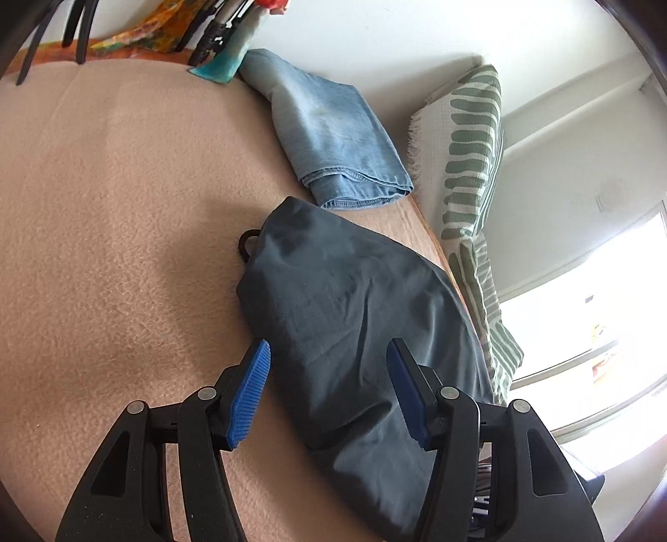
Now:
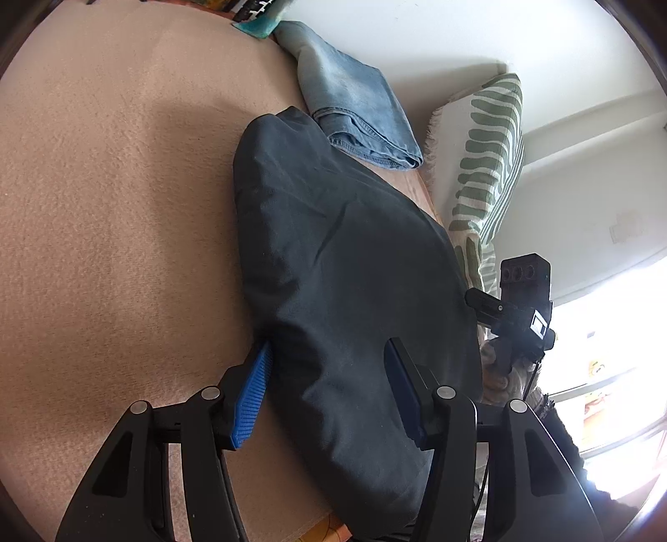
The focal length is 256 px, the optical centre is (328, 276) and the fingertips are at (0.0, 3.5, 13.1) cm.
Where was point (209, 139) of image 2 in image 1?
[207, 274]
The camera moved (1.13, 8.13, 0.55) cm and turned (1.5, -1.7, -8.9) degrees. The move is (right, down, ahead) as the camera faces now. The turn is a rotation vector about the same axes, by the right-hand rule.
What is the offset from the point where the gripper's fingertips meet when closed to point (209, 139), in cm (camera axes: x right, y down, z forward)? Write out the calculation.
In image 1: (207, 274)
Lens distortion: too large to triangulate
Depth by eye ~ 13.6 cm
Right of the camera ~ -7.8 cm
Down from the camera ~ -8.9 cm
From the fingertips = (right, down, depth) - fingertips = (-7.8, -8.9, 13.6) - (0.0, 3.5, 13.1) = (-7.8, -12.4, 0.5) cm
Would the fingertips close on that exact spot? no
